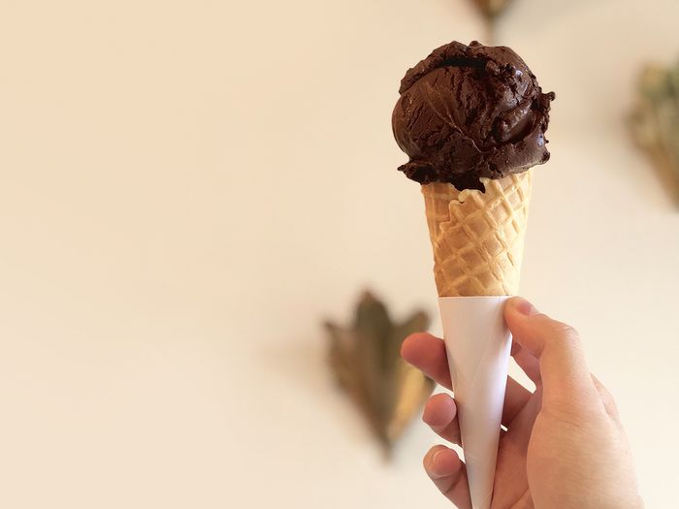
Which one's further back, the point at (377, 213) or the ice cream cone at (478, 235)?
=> Looks like the point at (377, 213).
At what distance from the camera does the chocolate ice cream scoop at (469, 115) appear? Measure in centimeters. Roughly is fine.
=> Roughly 37 centimeters.
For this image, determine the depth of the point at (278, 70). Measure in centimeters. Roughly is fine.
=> 54 centimeters or so.
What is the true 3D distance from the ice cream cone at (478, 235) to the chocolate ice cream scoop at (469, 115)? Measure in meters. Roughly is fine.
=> They're about 0.05 meters apart.
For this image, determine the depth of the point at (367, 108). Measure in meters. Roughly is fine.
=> That's 0.55 meters.
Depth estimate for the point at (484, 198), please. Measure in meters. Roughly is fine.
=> Roughly 0.38 meters.
